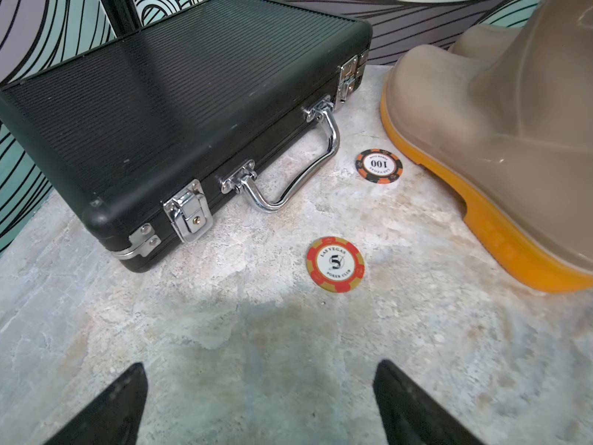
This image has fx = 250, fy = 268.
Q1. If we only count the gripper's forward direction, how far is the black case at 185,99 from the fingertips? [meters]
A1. 0.151 m.

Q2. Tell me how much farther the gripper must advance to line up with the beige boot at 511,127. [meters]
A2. 0.107 m.

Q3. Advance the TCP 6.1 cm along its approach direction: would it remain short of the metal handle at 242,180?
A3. Yes.

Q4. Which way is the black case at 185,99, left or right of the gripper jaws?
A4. Left.

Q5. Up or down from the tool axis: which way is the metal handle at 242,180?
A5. Up.

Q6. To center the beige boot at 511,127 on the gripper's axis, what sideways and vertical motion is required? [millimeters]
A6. Right: 160 mm / up: 70 mm.

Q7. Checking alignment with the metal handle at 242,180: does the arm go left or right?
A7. Left.

